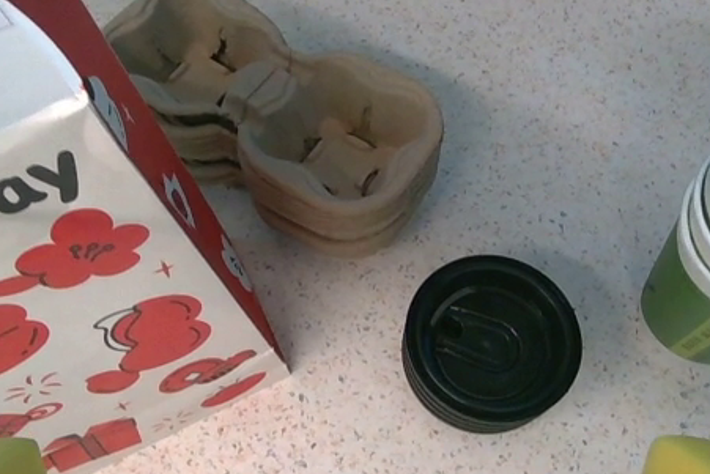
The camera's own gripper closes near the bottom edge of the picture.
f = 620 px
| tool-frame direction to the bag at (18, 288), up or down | down |
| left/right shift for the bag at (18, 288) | left: 103 mm |
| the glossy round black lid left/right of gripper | right |
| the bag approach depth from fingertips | 100 mm |
